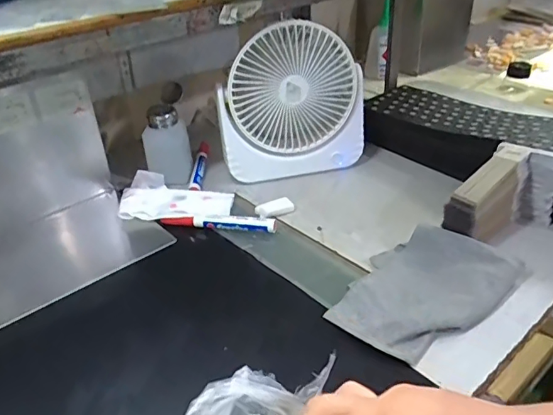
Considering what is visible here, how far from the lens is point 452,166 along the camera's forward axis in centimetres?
67.5

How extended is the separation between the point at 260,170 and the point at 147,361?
0.327 metres

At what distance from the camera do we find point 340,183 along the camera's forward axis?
2.236ft

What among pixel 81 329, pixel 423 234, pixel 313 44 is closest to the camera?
pixel 81 329

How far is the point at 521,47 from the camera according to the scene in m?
1.431

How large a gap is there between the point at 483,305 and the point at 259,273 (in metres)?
0.223

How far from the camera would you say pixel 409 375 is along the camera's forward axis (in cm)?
40.9

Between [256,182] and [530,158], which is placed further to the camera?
[256,182]

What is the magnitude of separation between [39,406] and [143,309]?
0.396 ft

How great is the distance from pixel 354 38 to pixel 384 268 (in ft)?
2.326

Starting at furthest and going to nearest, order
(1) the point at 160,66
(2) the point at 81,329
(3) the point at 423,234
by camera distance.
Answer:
(1) the point at 160,66 → (3) the point at 423,234 → (2) the point at 81,329

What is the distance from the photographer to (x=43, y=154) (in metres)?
0.618

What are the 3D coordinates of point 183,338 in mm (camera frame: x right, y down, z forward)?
(-86, 121, 456)

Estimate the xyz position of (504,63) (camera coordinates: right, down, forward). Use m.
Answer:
(0.562, -0.355, 1.211)

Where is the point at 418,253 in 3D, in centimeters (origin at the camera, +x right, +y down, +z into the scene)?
(14.9, 4.8, 51.7)

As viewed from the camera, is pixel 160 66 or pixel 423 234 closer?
pixel 423 234

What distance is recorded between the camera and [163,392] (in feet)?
1.330

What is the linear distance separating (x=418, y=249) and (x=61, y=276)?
1.552 ft

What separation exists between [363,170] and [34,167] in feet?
1.456

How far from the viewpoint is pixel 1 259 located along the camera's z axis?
2.114 ft

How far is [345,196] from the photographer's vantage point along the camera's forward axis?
0.652 metres

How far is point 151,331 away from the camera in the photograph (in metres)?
0.462

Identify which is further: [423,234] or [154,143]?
[154,143]
